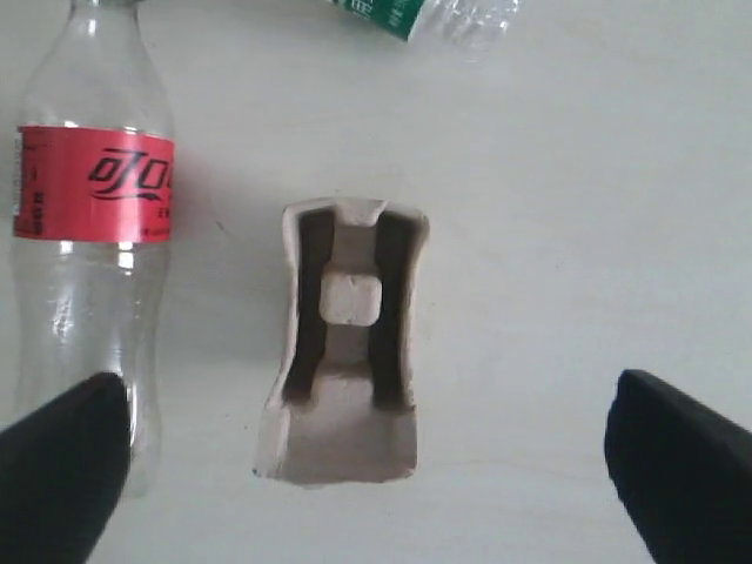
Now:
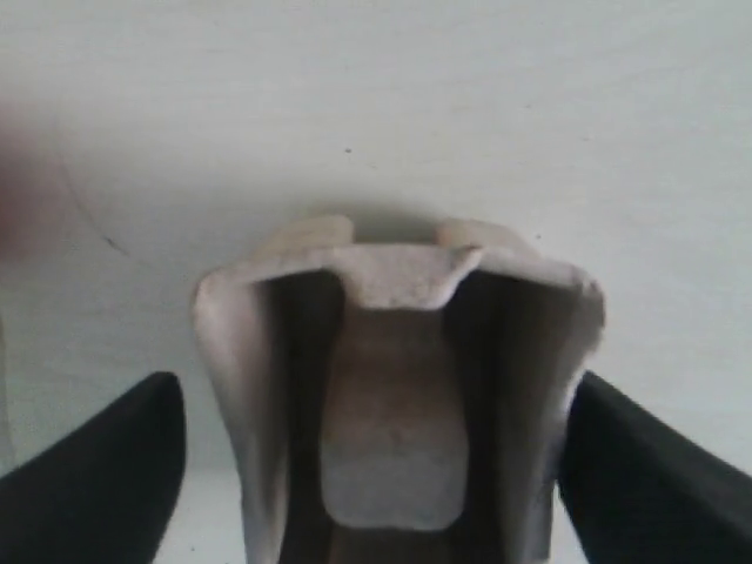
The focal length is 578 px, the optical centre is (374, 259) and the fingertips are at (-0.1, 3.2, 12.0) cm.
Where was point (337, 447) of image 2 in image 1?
[329, 281]
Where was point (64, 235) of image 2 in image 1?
[200, 222]
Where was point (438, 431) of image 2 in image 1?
[370, 279]
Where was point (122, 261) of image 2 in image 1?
[224, 236]
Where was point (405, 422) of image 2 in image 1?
[357, 274]
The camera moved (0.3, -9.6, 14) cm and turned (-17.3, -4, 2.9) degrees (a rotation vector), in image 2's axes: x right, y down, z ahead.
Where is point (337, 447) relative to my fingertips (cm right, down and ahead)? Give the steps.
Same point in image 1: (329, 281)
Lens distortion: small
Corrected for the turn = (329, 281) rotated by (17.3, 4, -2.9) degrees = (366, 104)
Disparity in y = 104 − 447 = -343 px
Pixels from centre = 104 − 259 = -155 px
Depth = (focal length × move down − pixels from centre × move ahead) ÷ disparity = (578 × (-9.6) − (-155) × 14) ÷ (-343) = (-5548.8 − (-2170)) ÷ (-343) = -3378.8 ÷ (-343) = 9.9 cm
Right of the camera = (x − centre x) × depth ÷ focal length = (337 − 374) × 9.9 ÷ 578 = -0.6 cm
Down from the camera = (y − centre y) × depth ÷ focal length = (447 − 259) × 9.9 ÷ 578 = 3.2 cm
From the fingertips = (right, down, depth) − fingertips = (-0.6, 3.2, 9.9) − (-0.1, 3.2, 12.0) = (-0.5, 0.0, -2.1) cm
Is that point where the fingertips would close? yes
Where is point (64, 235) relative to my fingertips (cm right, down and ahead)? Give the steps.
Same point in image 1: (200, 222)
Lens distortion: small
Corrected for the turn = (200, 222) rotated by (17.3, 4, -2.9) degrees = (227, 49)
Disparity in y = 49 − 235 = -186 px
Pixels from centre = 49 − 259 = -210 px
Depth = (focal length × move down − pixels from centre × move ahead) ÷ disparity = (578 × (-9.6) − (-210) × 14) ÷ (-186) = (-5548.8 − (-2940)) ÷ (-186) = -2608.8 ÷ (-186) = 14.0 cm
Right of the camera = (x − centre x) × depth ÷ focal length = (64 − 374) × 14.0 ÷ 578 = -7.5 cm
Down from the camera = (y − centre y) × depth ÷ focal length = (235 − 259) × 14.0 ÷ 578 = -0.6 cm
From the fingertips = (right, down, depth) − fingertips = (-7.5, -0.6, 14.0) − (-0.1, 3.2, 12.0) = (-7.4, -3.8, 2.0) cm
Is that point where the fingertips would close? no
